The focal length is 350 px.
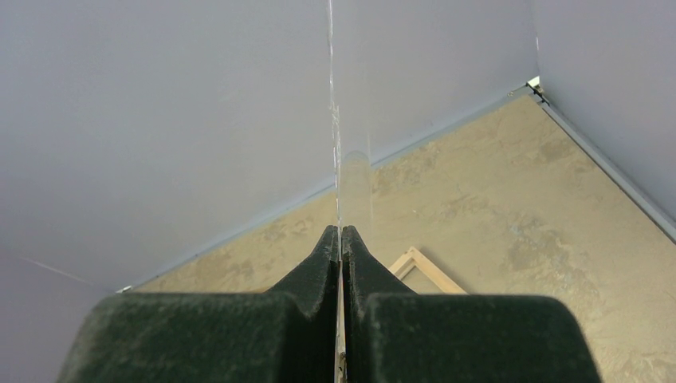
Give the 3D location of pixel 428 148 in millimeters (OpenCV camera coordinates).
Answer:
(172, -100, 708)

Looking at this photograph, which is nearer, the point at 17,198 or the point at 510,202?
the point at 510,202

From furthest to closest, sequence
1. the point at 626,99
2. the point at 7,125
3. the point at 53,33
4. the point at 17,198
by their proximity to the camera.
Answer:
the point at 17,198, the point at 7,125, the point at 53,33, the point at 626,99

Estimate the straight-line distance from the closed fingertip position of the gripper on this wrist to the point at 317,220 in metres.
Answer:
0.597

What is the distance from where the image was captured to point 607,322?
418 mm

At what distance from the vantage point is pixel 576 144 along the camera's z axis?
564mm

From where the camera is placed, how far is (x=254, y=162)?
28.37 inches

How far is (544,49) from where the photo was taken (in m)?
0.607

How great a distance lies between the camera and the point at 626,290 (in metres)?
0.426

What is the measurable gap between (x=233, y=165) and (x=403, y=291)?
68.8 centimetres

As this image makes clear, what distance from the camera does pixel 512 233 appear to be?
532mm

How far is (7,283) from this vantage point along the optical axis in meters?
0.763

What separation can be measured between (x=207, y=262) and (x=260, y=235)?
0.523 ft

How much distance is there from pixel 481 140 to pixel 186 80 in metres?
0.537

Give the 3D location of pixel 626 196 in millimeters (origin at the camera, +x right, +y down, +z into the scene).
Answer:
(400, -1, 485)

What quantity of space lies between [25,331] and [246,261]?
0.507 metres

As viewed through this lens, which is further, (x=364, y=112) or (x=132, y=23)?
(x=364, y=112)

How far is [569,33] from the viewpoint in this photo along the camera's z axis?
0.511 metres

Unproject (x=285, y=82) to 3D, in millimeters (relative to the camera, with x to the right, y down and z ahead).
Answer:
(-103, -201, 606)

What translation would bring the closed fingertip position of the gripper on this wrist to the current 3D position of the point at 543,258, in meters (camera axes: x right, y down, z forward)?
(0.286, 0.073, 0.342)

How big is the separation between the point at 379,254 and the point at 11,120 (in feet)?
2.174

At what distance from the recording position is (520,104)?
2.163ft

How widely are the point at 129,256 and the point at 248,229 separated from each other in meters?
0.321

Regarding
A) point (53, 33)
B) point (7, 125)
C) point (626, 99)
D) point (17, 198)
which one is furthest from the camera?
point (17, 198)

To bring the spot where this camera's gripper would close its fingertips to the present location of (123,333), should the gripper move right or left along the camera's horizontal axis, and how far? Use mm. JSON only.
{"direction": "left", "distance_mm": 19}

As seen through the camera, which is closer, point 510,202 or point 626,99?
point 626,99

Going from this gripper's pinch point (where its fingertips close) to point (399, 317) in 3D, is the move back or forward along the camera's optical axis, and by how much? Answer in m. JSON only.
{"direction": "back", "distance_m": 0.117}
